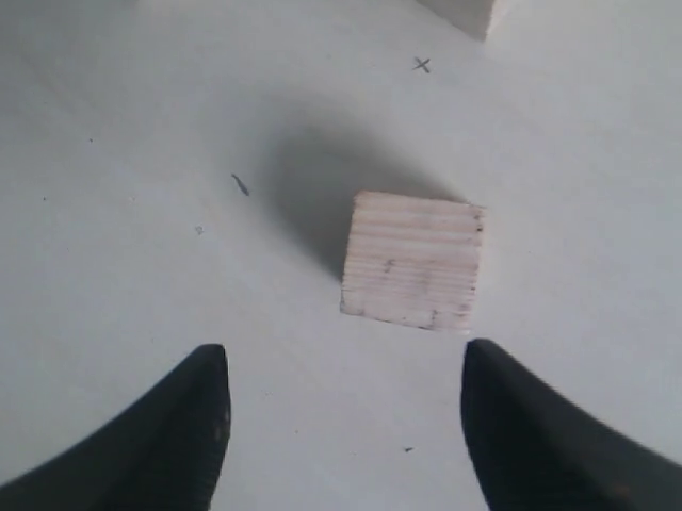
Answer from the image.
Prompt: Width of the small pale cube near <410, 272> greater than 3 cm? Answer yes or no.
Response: yes

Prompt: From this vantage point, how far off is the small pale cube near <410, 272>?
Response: Roughly 20 cm.

